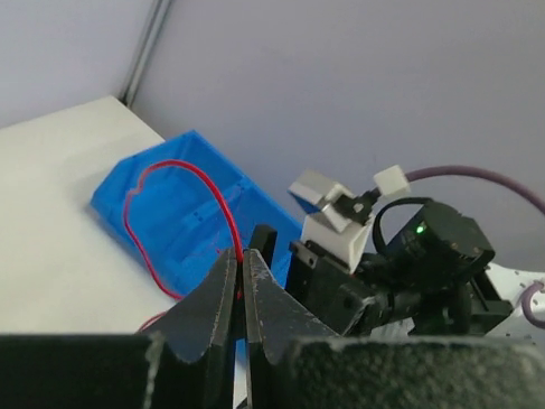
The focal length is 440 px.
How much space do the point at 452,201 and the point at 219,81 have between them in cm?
51.0

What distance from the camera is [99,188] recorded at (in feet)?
2.253

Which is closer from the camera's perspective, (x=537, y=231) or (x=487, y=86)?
(x=487, y=86)

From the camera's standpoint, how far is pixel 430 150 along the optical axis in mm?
792

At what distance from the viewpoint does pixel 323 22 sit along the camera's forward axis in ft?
2.549

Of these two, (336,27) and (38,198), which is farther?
(336,27)

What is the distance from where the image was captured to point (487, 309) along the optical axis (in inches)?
15.62

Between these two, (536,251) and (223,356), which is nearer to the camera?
(223,356)

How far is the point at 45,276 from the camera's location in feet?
2.001

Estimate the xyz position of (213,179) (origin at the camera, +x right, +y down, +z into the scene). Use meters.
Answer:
(-0.117, -0.048, 0.854)

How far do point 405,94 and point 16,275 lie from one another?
0.678 metres

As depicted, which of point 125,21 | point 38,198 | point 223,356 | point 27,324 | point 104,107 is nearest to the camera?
point 223,356

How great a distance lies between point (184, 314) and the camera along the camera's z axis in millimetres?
87

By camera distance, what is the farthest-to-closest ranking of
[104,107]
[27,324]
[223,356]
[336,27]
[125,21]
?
[104,107]
[125,21]
[336,27]
[27,324]
[223,356]

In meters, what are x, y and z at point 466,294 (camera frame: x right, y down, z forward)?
(0.159, 0.074, 0.370)

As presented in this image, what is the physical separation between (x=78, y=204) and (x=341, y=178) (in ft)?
1.621

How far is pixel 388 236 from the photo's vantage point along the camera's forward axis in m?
0.888

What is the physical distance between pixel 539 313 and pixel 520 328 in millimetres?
23

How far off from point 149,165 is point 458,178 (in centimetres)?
54.5

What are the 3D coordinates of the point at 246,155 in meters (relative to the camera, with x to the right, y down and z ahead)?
(-0.057, -0.106, 0.951)

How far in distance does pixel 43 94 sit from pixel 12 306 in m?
0.411

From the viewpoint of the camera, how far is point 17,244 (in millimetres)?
619

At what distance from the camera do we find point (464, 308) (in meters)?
0.370
